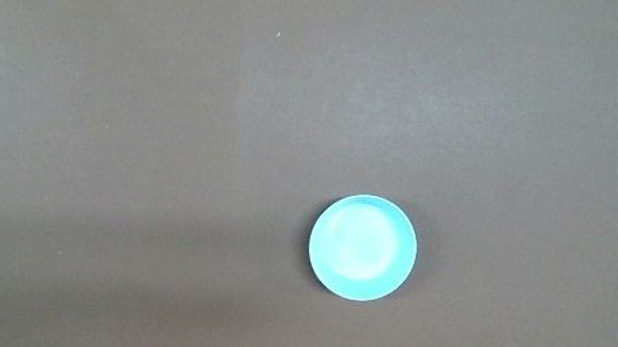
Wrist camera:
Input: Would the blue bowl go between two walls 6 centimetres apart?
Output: No.
